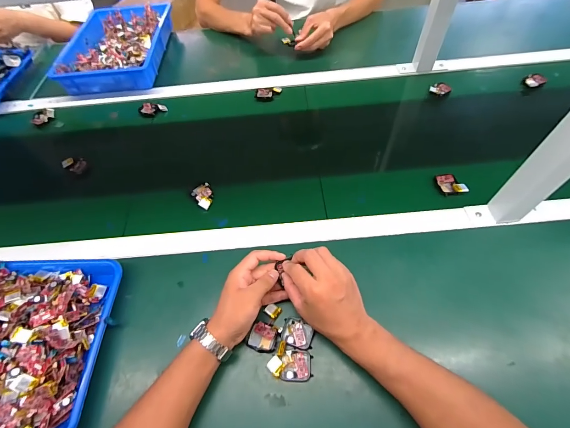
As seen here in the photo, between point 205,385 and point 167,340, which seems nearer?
point 205,385

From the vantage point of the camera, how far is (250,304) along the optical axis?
394 millimetres

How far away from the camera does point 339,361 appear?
1.349 ft

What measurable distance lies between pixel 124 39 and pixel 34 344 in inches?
30.85

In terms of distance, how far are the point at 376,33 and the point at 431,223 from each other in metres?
0.627

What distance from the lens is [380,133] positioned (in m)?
1.088

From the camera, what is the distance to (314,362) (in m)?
0.414

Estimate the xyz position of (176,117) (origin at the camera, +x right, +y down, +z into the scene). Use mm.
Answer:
(-263, -234, 729)

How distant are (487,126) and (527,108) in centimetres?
8.9

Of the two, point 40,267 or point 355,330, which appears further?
point 40,267

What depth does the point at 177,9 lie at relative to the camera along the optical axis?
2062 mm

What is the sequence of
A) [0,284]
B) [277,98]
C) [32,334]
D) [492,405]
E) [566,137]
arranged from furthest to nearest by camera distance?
[277,98] > [0,284] > [32,334] > [566,137] > [492,405]

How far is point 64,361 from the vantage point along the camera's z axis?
392 mm

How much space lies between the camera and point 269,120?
1.111 m

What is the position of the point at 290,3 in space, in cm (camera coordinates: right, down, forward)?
(1.6, -65.0, 92.9)

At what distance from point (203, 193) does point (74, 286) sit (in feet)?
0.815

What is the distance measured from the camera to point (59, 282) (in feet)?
1.531

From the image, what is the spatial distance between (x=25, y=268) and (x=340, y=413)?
1.758ft

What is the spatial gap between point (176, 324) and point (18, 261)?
289 millimetres

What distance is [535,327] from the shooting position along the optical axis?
413 mm

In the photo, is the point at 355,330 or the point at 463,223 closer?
the point at 355,330

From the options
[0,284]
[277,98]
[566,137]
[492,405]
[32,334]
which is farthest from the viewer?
[277,98]

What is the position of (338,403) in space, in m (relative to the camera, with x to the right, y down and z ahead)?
(0.069, 0.243, 0.384)
